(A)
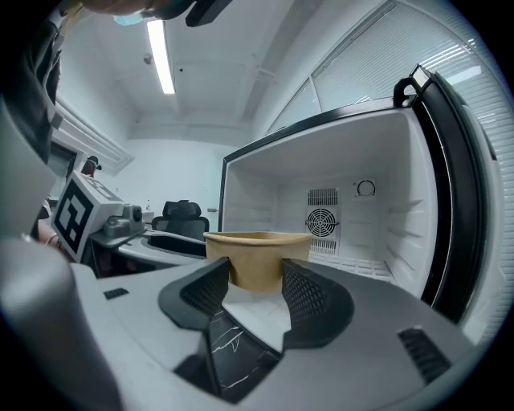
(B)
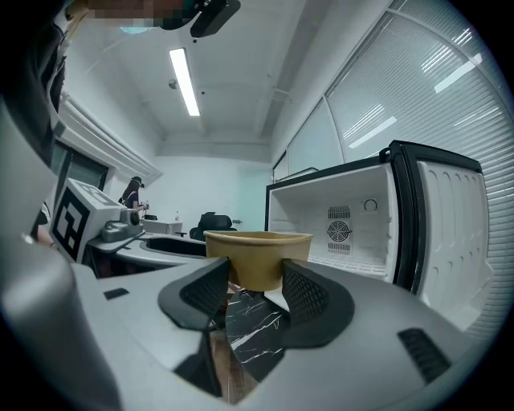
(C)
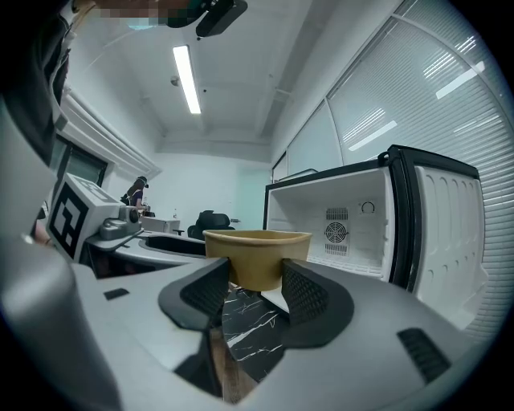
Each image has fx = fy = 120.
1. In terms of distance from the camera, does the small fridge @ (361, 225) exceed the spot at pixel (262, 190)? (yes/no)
no
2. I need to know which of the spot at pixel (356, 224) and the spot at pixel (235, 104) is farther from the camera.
the spot at pixel (235, 104)
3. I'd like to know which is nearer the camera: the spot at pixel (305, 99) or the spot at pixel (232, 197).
the spot at pixel (305, 99)
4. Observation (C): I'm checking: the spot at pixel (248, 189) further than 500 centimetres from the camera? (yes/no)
no
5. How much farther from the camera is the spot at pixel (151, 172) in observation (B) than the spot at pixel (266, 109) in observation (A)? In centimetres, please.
41.1 centimetres
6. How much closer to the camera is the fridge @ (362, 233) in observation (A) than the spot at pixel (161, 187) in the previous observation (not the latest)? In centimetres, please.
216.3 centimetres
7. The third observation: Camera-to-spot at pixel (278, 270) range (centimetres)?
8.4 centimetres
